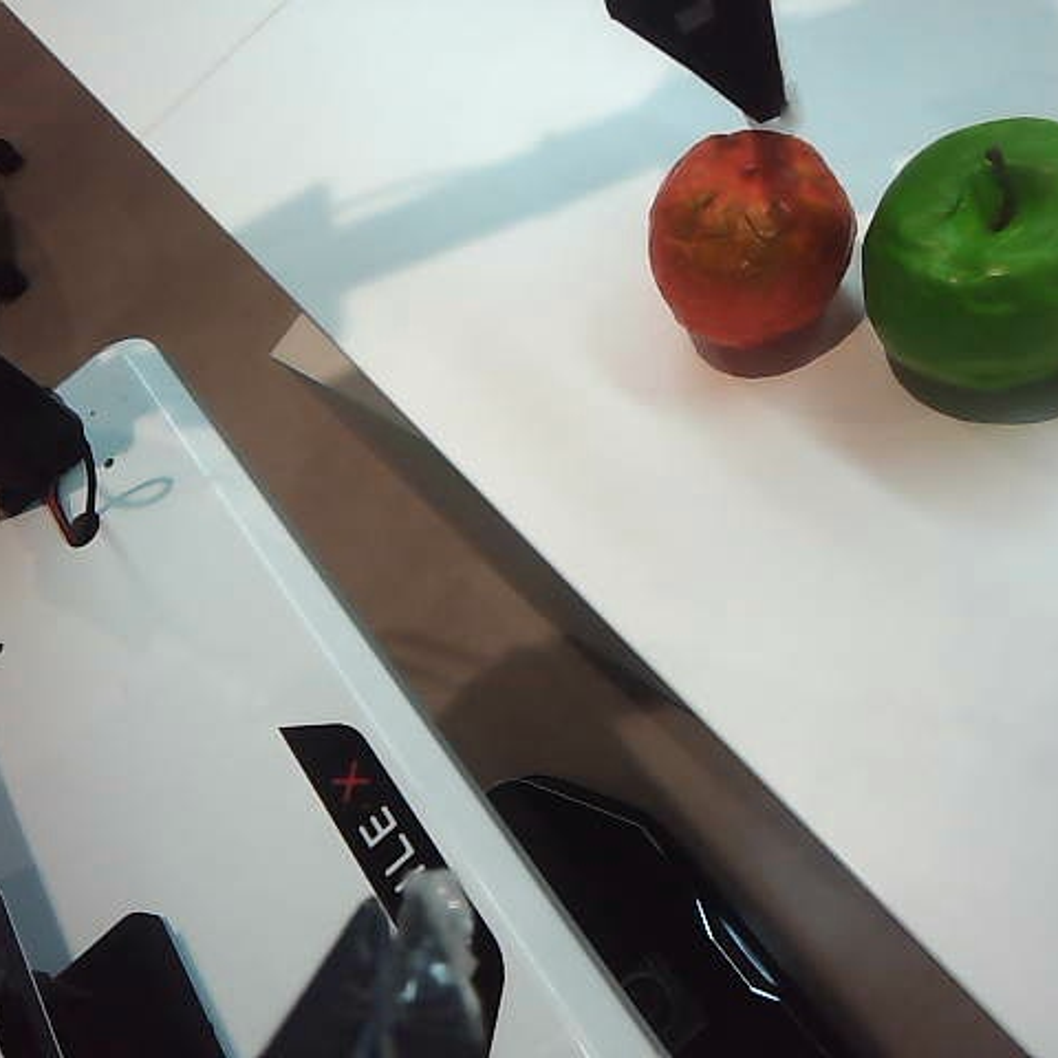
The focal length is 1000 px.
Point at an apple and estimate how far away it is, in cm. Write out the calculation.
Pixel: (997, 247)
Edge pixels: (998, 122), (998, 389)
Size in the image = 389 - 122 = 267 px
Actual size: about 8.1 cm
Distance from the camera = focal length * actual size / size in the image = 1000 * 8.1 / 267 = 30.3 cm
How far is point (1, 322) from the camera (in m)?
1.900
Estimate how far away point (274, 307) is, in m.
1.624
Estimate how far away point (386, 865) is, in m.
0.363
